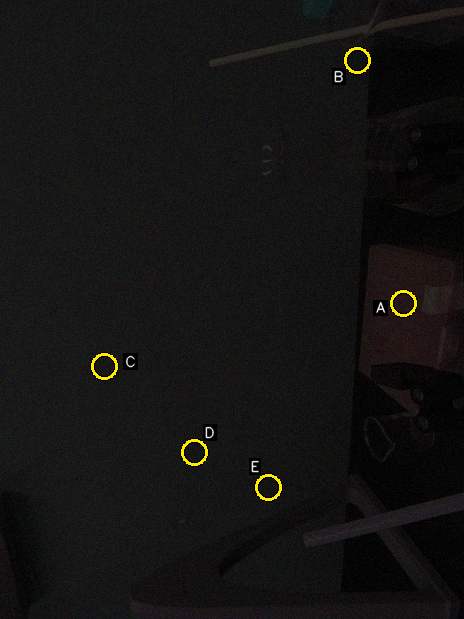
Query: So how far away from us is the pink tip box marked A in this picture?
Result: about 11.8 inches
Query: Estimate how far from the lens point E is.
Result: about 32.6 inches
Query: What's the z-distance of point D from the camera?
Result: about 30.0 inches
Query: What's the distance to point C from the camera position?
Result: about 26.5 inches
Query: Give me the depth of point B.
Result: about 25.2 inches
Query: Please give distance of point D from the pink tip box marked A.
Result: about 22.6 inches
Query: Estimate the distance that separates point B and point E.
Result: about 31.7 inches
